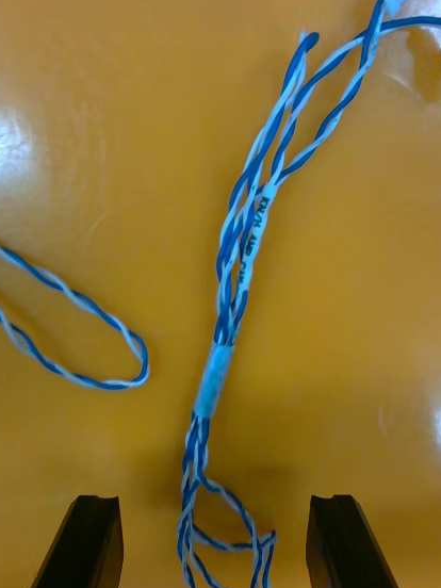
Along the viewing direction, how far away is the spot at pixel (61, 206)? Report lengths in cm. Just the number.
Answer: 9
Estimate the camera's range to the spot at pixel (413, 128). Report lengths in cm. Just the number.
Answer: 9
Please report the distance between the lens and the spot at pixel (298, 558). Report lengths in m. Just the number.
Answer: 0.13
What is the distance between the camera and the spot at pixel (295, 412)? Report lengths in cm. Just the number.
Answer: 11
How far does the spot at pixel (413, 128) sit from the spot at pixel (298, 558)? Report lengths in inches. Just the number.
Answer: 5
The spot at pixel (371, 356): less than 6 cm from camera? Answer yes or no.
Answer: no
